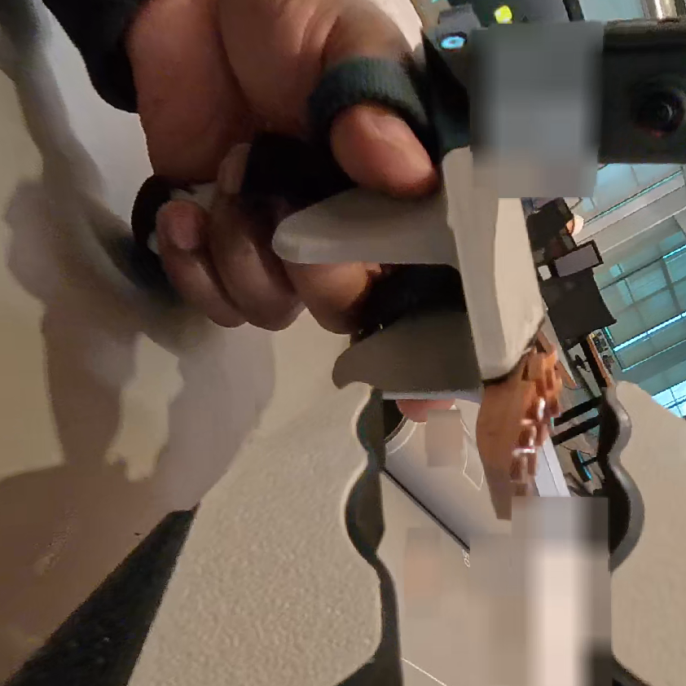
The camera's distance to pixel (130, 240) comes out to 0.252m.
Along the depth axis, pixel (95, 225) lies beyond pixel (430, 296) by 0.036m.
Pixel (383, 116) sits 0.165m from the camera.
The camera's distance to pixel (396, 395) comes out to 0.182m.
The range from the camera to pixel (217, 430) is 0.231m.
The distance between the lens and pixel (664, 428) is 0.101m.
